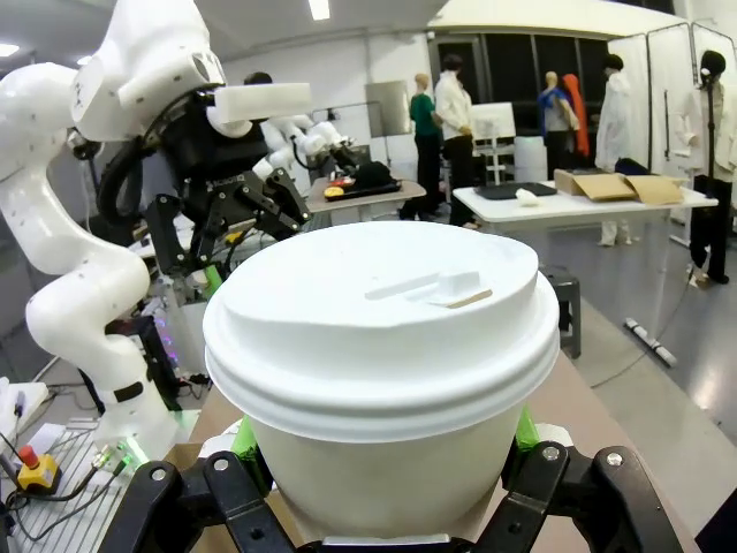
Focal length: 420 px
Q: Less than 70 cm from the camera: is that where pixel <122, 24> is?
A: Yes
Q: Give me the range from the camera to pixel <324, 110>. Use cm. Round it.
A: 572 cm
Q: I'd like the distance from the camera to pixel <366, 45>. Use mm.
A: 5442 mm
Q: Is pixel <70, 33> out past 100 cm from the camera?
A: Yes
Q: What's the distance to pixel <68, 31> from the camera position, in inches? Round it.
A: 111 in
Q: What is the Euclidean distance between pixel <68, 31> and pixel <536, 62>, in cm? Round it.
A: 631 cm
